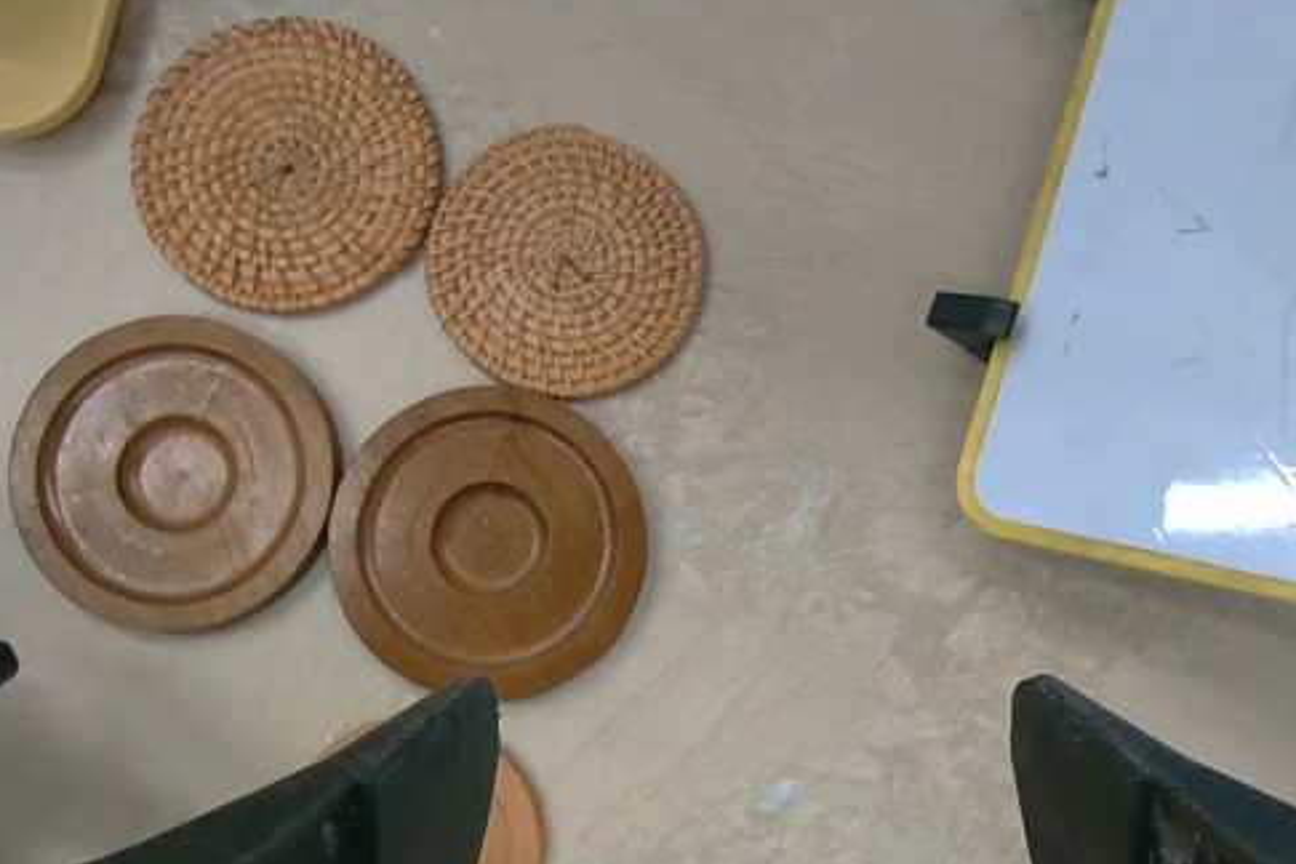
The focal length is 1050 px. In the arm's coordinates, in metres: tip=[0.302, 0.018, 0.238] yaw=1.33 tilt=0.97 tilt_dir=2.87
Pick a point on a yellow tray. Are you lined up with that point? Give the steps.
Yellow tray: at (1, 62)
Spot straight below the gripper: (725, 680)
Gap right in the image ≈ -0.258 m
Gap up in the image ≈ 0.219 m
Image right, in the arm's axes = (cos(yaw), sin(yaw)) = (cos(1.33), sin(1.33)) = (0.238, 0.971)
Image up, in the arm's axes = (-sin(yaw), cos(yaw)) = (-0.971, 0.238)
Move = gap right · image right + gap up · image up = -0.258 · (0.238, 0.971) + 0.219 · (-0.971, 0.238) = (-0.274, -0.198) m
New position = tip + move = (0.302, 0.018) + (-0.274, -0.198) = (0.028, -0.180) m
Distance to move = √((-0.274)² + (-0.198)²) = 0.338 m
Lined up (within 0.02 m)? 0.338 ≥ 0.02, so no
